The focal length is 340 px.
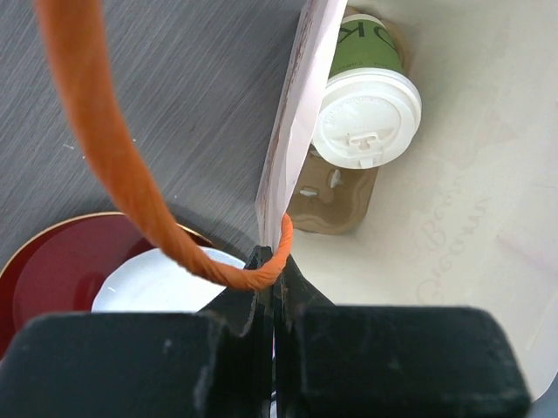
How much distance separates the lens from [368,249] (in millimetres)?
324

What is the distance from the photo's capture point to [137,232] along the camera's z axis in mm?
376

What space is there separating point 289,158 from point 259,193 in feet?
0.83

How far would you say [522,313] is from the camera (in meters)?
0.17

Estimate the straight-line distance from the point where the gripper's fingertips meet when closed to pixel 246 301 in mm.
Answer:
65

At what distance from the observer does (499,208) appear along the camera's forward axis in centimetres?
20.6

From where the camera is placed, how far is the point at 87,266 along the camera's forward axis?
1.267 feet

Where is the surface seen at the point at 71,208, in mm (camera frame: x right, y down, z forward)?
(-227, -3, 371)

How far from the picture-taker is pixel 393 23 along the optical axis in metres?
0.34

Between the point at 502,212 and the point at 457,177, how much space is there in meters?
0.05

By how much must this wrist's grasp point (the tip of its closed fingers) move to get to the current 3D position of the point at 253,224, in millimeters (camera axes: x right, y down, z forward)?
(-27, -3, 249)

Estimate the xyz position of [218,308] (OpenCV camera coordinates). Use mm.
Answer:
(-14, 23, 80)

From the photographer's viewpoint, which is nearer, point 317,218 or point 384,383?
point 384,383

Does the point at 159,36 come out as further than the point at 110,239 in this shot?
No

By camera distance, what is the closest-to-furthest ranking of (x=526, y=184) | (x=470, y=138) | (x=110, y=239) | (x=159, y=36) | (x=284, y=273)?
(x=284, y=273) < (x=526, y=184) < (x=470, y=138) < (x=159, y=36) < (x=110, y=239)

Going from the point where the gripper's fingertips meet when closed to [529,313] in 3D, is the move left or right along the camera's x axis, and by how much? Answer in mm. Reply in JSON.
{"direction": "right", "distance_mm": 131}

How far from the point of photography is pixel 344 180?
36.1 centimetres

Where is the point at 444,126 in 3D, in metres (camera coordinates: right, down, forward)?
(0.131, -0.067, 0.270)

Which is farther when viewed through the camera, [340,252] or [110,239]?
[110,239]

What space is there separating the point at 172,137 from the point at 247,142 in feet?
0.26

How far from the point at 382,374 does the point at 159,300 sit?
15.61 inches

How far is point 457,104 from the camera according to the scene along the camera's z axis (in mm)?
261

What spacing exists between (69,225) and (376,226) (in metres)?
0.32

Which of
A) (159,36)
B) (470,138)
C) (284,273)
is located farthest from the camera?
(159,36)

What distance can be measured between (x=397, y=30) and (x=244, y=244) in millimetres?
279

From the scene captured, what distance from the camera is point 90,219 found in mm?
362

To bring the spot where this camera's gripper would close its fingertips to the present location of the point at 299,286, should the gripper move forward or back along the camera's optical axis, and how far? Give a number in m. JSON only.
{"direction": "back", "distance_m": 0.052}
